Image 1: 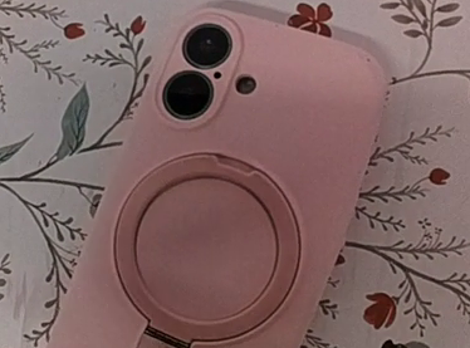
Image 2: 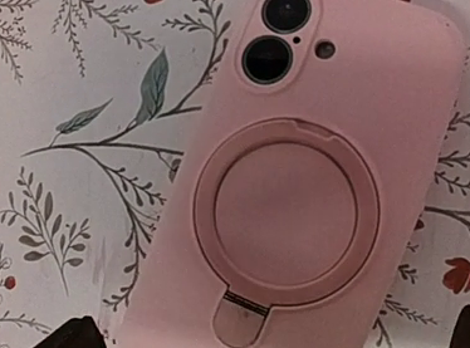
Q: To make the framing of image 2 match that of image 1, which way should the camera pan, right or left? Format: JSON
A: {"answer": "right"}
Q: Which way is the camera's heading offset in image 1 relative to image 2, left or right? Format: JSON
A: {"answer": "right"}
